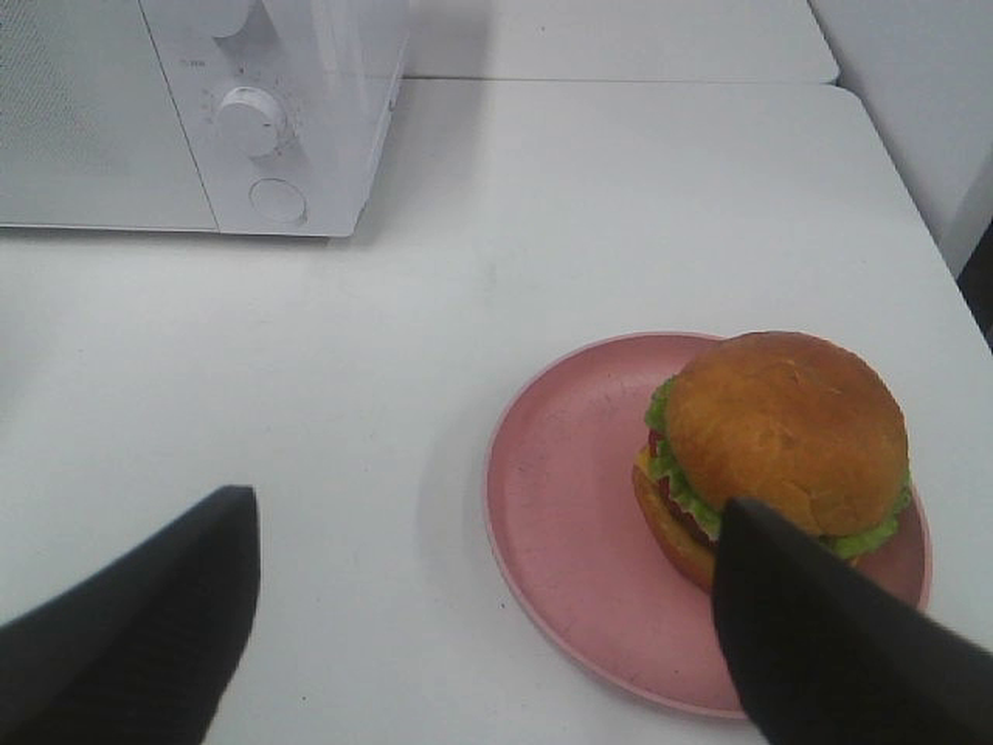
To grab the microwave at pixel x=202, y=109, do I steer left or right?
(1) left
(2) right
(1)
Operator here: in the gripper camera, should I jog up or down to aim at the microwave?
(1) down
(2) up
(2)
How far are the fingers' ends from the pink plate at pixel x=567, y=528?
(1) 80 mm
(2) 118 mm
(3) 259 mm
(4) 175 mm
(3)
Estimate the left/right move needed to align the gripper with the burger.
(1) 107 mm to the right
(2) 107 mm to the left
(1)
